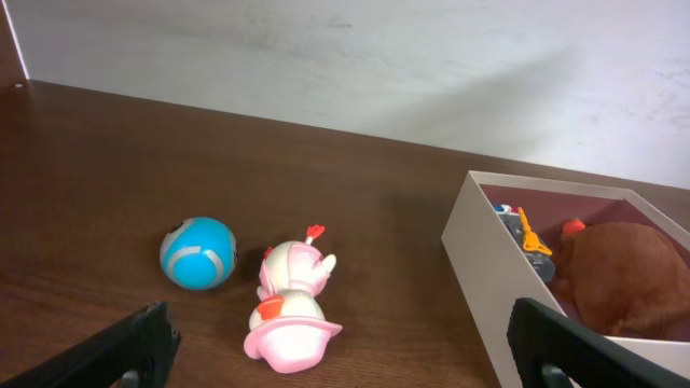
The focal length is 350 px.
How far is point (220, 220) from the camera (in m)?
0.38
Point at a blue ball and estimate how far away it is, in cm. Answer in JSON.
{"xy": [199, 243], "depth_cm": 26.5}
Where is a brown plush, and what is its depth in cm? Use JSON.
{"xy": [621, 276], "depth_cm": 30.1}
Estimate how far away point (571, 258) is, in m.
0.35
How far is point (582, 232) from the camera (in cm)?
35.8
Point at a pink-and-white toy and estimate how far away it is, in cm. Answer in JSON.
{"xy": [291, 333], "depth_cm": 22.7}
